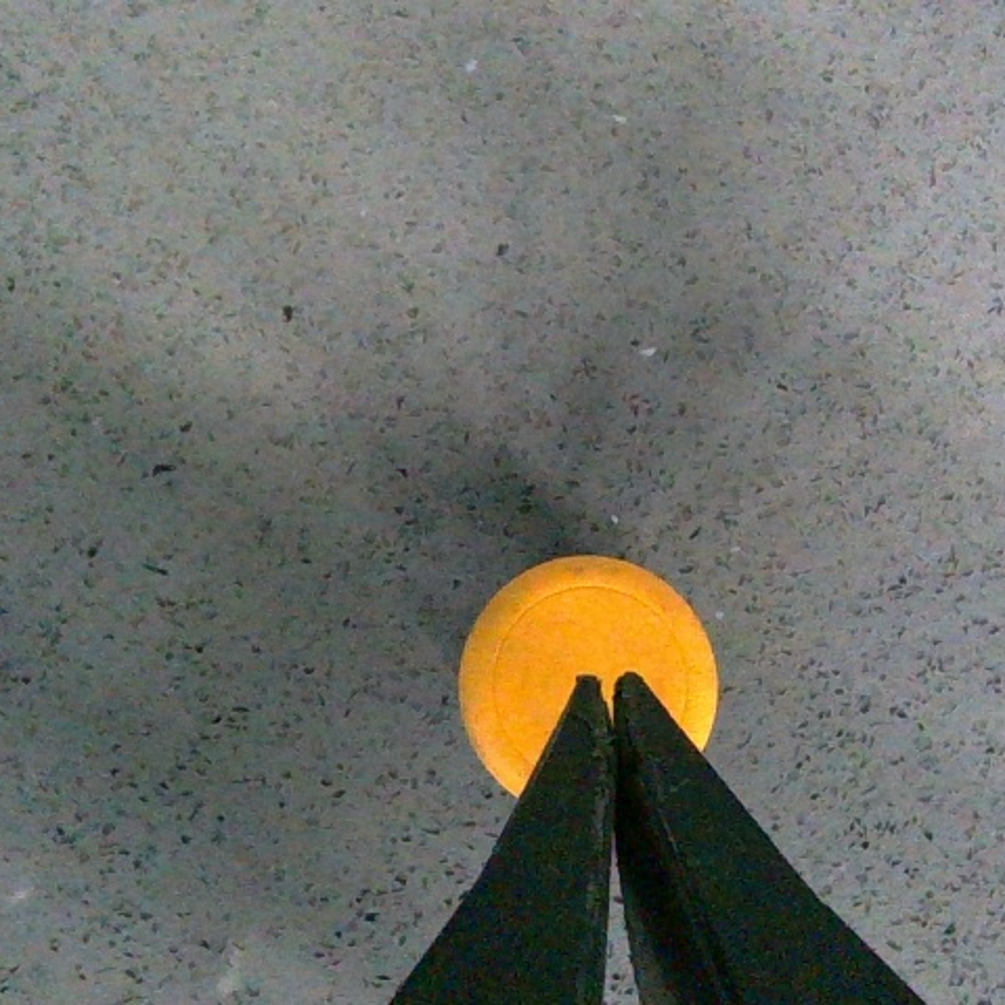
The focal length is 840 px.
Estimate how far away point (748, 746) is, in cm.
18.3
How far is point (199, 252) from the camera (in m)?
0.20
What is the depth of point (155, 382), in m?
0.20
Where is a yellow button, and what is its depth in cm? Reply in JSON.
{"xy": [587, 616], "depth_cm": 11.6}
